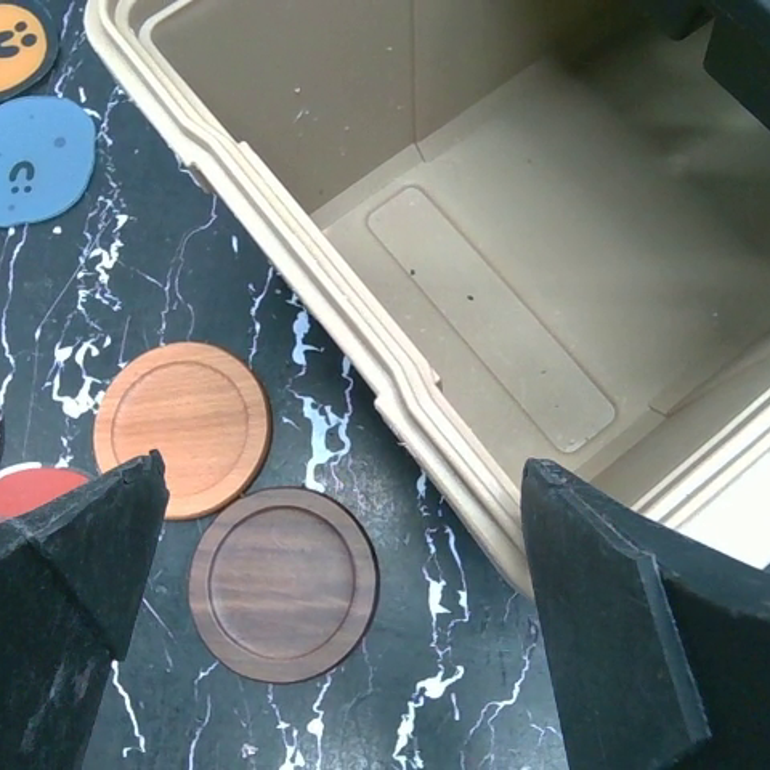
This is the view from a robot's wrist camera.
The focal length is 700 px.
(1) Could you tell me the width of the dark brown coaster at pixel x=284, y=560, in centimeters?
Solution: 9 cm
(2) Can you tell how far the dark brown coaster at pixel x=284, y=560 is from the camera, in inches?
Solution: 13 in
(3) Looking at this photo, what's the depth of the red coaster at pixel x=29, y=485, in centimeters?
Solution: 35 cm
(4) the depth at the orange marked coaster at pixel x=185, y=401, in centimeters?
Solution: 35 cm
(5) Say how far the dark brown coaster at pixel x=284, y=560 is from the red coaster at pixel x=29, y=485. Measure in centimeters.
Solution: 14 cm
